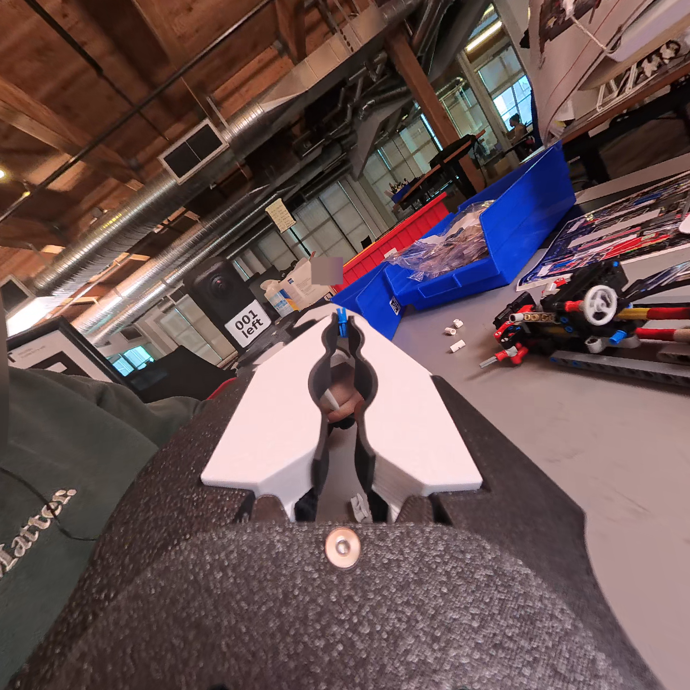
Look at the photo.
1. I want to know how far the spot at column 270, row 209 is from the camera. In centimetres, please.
~336.8 centimetres
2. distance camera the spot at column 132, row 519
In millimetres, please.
~57 millimetres
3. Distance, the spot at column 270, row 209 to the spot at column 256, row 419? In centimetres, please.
~375.3 centimetres
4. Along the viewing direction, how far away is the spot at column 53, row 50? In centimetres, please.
~220.7 centimetres
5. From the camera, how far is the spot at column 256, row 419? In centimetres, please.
~7.8 centimetres
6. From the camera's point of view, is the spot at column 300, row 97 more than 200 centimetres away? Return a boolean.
True
